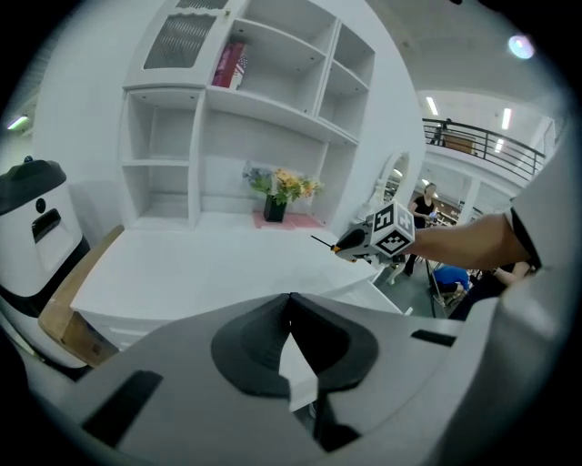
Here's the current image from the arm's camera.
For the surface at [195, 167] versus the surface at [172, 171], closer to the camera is the surface at [195, 167].
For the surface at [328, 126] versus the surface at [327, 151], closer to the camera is the surface at [328, 126].
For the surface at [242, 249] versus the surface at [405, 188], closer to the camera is the surface at [242, 249].
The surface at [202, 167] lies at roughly 56.0 centimeters from the camera.
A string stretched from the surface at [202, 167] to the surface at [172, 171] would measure 15.9 centimeters.
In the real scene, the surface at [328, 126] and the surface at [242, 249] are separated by 61.7 centimeters, point to point.
